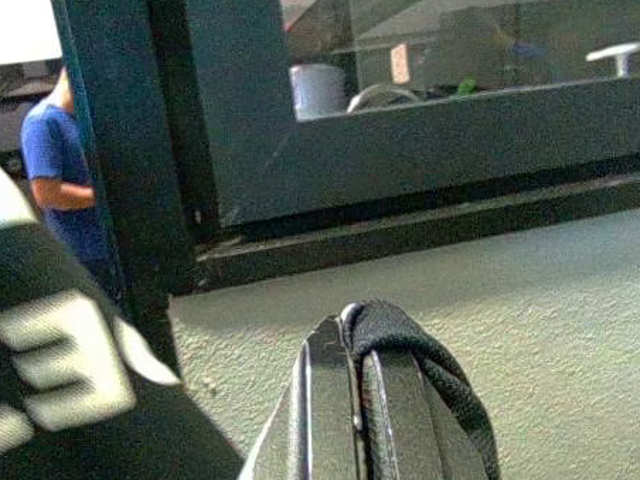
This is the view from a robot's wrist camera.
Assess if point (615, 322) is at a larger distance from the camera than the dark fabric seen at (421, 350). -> Yes
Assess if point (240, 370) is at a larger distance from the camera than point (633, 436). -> No
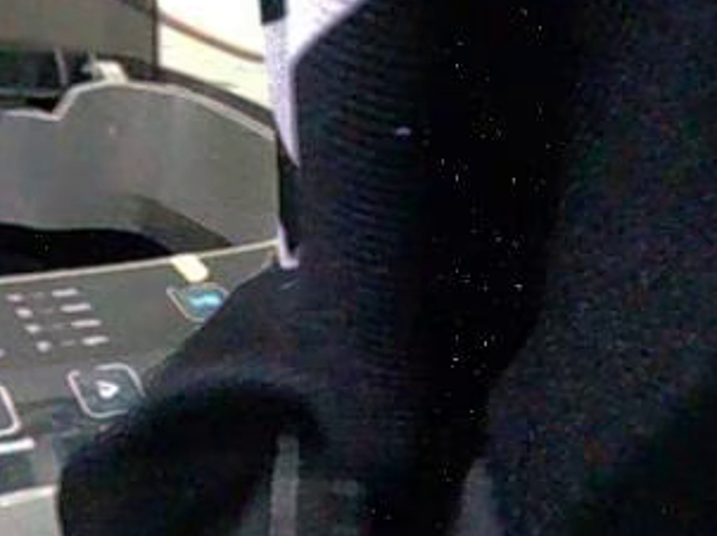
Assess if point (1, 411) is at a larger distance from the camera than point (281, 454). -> Yes
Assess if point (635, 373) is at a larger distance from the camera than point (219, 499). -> No
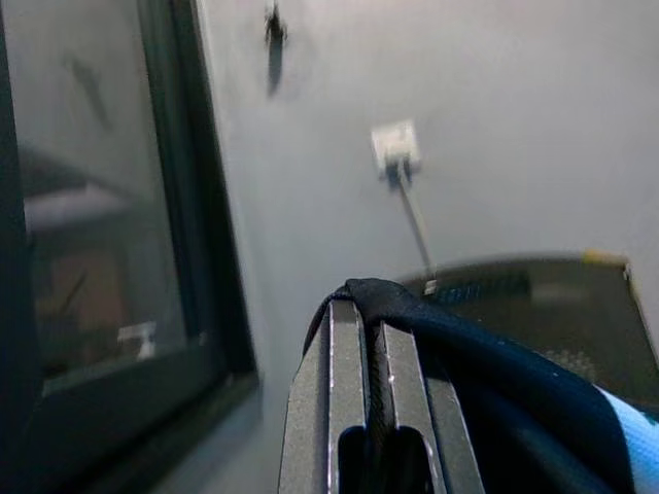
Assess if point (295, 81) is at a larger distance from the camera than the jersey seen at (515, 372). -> Yes
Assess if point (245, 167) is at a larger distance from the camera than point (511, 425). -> Yes
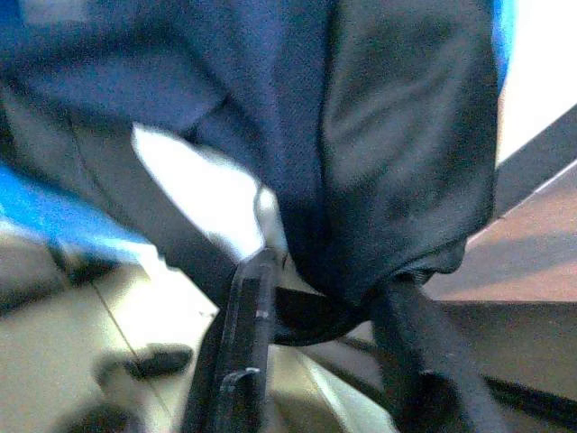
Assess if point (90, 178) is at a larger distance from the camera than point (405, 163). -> Yes
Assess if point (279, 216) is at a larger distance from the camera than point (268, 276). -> Yes
